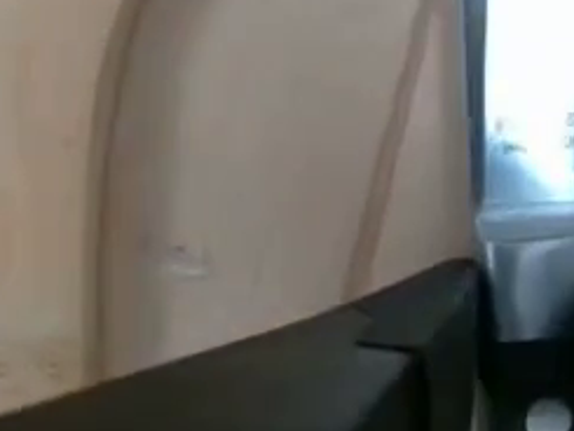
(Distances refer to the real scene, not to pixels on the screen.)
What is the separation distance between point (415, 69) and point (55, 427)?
5.8 cm

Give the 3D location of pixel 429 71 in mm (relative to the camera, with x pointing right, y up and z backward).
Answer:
(17, 17, -88)

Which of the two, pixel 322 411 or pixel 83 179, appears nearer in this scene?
pixel 322 411

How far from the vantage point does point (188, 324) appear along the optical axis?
0.099 metres

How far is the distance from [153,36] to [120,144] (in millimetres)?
13

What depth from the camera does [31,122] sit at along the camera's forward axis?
94mm

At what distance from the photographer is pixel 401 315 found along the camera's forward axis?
0.070 m

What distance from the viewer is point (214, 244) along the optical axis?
9.6 centimetres

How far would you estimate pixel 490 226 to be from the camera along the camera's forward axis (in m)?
0.090

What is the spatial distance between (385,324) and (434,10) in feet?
0.131

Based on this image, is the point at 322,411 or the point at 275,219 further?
the point at 275,219

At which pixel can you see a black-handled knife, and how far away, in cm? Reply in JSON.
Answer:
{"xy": [540, 22], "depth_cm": 8.4}

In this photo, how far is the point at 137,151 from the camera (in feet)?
0.308

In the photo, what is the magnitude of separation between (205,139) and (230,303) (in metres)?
0.020

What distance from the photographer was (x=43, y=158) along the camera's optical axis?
0.095m

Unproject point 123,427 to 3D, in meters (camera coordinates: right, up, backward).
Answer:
(-0.008, -0.011, -0.044)

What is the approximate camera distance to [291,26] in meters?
0.088
